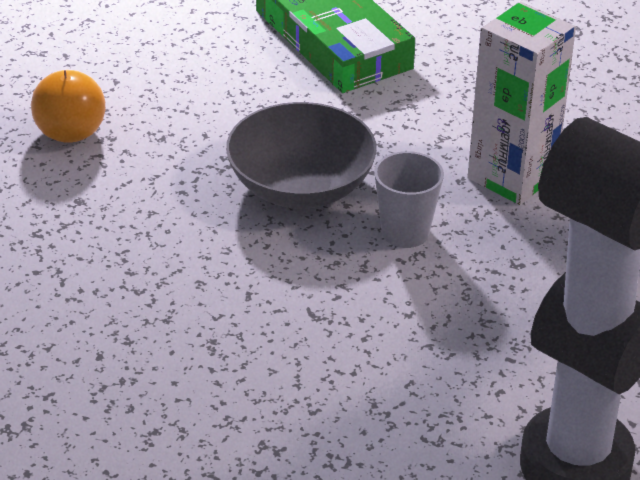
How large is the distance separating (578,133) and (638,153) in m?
0.05

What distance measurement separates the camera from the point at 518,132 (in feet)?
6.04

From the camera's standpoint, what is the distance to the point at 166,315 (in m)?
1.76

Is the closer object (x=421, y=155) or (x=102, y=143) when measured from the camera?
(x=421, y=155)

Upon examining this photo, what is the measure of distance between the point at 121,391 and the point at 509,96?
1.665 ft

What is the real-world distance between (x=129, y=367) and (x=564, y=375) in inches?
17.21

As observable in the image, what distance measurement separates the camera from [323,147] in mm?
1949

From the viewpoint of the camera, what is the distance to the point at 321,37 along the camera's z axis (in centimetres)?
205.7

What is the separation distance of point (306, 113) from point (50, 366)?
438 millimetres

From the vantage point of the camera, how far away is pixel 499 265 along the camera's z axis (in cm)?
182.2

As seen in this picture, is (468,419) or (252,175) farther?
(252,175)

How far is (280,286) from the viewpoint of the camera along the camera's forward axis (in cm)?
179.2

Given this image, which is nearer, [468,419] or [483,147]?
[468,419]

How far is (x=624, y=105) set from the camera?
6.696ft

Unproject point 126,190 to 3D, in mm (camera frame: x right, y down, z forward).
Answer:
(-210, -54, 1907)

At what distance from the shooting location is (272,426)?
1.64 metres

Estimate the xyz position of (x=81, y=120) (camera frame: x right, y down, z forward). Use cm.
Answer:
(-26.2, -13.1, 192.8)

